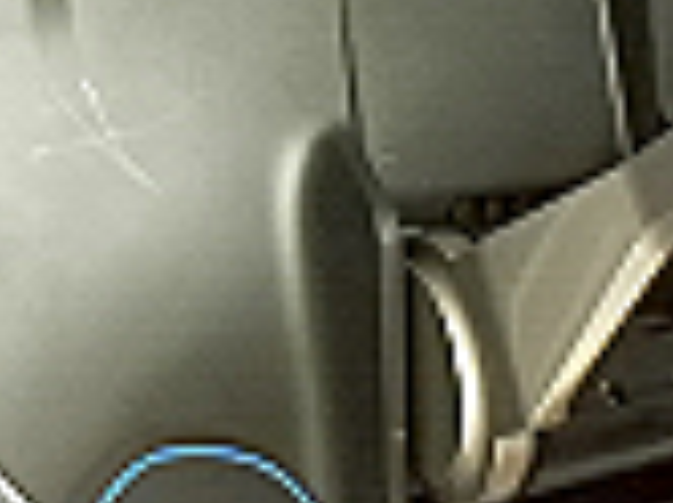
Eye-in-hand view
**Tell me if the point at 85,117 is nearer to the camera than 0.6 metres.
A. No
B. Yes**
B. Yes

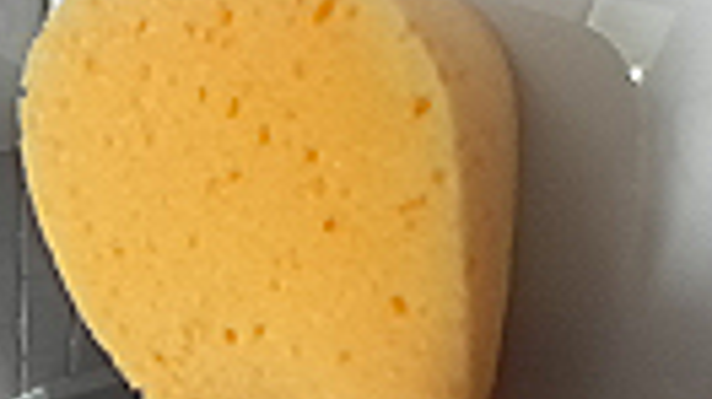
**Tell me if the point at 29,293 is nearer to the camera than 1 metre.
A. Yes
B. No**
A. Yes

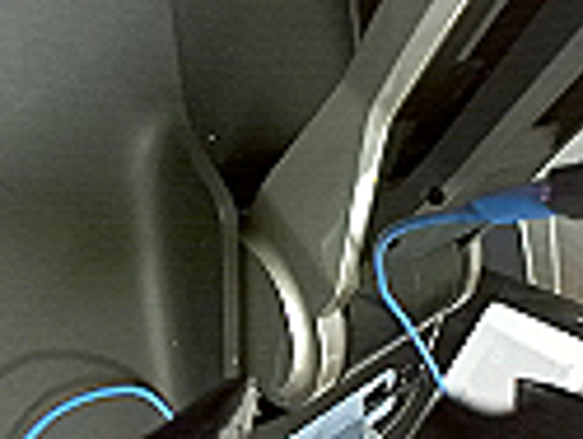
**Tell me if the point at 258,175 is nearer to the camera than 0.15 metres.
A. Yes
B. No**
B. No

